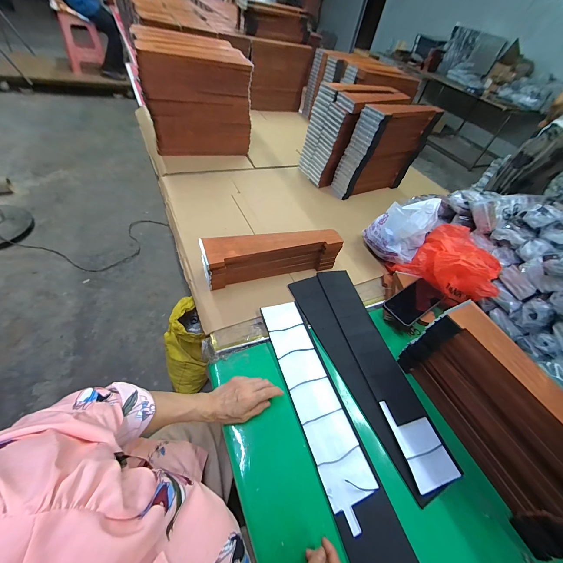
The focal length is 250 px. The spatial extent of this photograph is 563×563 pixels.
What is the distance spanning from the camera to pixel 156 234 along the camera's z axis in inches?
64.65

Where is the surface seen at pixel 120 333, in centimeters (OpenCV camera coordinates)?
(-77.0, 24.9, 119.7)

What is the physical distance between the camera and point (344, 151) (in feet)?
2.99

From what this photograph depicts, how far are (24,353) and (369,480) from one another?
4.640 feet

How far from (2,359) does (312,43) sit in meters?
2.19

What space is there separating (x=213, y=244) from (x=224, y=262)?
55mm

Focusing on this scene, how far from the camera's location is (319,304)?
0.63 metres

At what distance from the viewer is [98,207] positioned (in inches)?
67.32

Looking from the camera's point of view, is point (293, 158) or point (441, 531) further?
point (293, 158)

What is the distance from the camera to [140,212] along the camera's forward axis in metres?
1.76

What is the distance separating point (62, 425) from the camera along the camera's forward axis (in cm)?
18.9

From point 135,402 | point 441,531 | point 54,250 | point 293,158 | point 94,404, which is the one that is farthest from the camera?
point 54,250

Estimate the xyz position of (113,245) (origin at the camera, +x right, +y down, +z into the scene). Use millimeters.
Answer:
(-1056, -225, 1570)

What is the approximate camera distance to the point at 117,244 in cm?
157.7

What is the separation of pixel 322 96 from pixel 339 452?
103.8cm

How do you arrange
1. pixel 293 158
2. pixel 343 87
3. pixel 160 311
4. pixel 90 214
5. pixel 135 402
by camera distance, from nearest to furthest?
1. pixel 135 402
2. pixel 343 87
3. pixel 293 158
4. pixel 160 311
5. pixel 90 214

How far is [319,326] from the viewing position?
608mm

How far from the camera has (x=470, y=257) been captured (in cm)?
59.4

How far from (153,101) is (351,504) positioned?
1210mm

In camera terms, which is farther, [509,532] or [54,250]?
[54,250]

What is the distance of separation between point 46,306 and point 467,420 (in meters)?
1.72

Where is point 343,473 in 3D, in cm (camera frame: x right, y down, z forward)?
(10.5, 32.6, 42.3)
